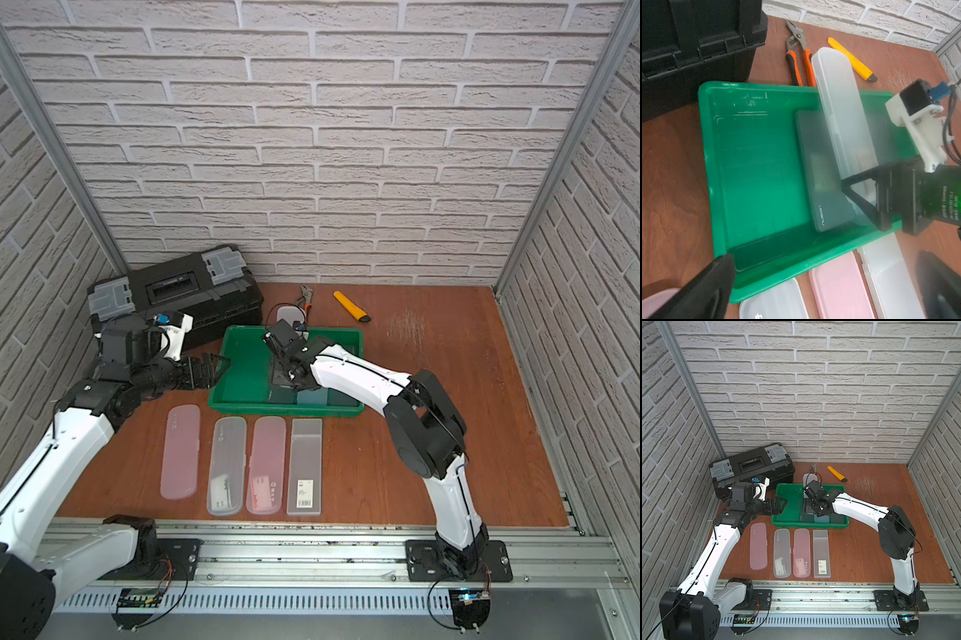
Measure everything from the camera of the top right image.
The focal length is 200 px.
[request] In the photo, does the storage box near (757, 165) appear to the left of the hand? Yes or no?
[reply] Yes
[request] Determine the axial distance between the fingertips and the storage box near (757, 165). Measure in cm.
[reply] Approx. 19.8cm
